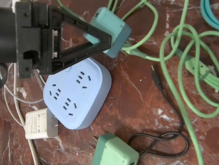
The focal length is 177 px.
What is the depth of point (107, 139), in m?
0.21
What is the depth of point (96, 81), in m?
0.23
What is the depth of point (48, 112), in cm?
29.4
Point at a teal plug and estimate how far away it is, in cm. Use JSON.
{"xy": [113, 26], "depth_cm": 20.3}
